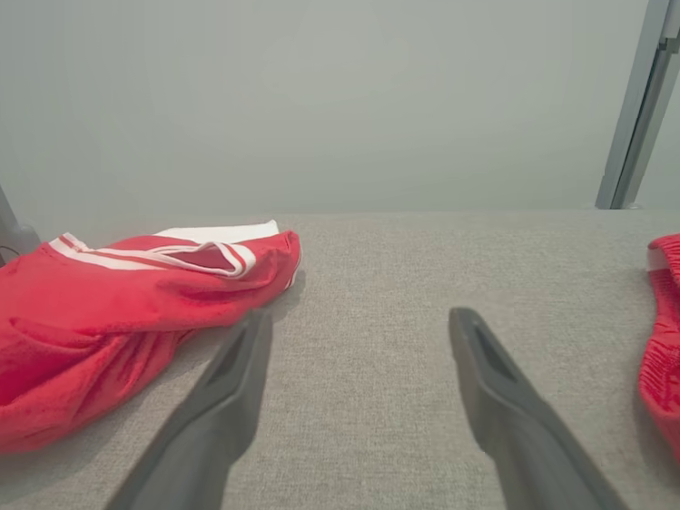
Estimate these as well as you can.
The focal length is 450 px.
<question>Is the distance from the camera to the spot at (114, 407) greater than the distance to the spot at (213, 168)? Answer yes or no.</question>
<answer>No.</answer>
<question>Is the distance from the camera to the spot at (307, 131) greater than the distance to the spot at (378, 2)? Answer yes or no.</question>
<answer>Yes.</answer>
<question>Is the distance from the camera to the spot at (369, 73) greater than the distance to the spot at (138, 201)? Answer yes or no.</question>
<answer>No.</answer>
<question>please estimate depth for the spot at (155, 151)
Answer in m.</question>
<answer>Roughly 0.695 meters.</answer>
